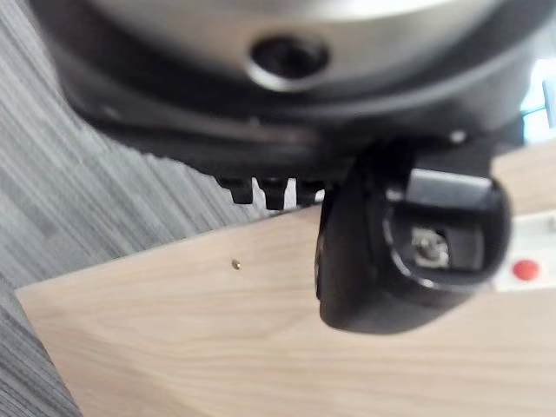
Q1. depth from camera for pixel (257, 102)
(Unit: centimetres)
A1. about 4.3 centimetres

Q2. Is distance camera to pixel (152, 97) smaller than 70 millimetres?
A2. yes

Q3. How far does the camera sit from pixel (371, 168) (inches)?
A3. about 2.0 inches

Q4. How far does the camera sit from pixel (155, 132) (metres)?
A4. about 0.049 metres

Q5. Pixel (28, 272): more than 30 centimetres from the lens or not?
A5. yes

